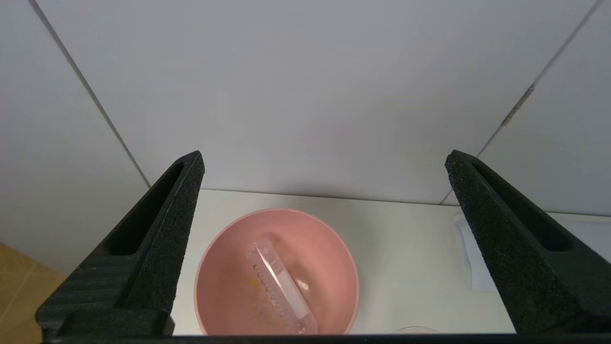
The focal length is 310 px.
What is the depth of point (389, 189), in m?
0.405
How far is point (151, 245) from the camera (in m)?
0.075
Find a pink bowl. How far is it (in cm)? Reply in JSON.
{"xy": [324, 257], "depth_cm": 33.3}
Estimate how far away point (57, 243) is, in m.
0.603
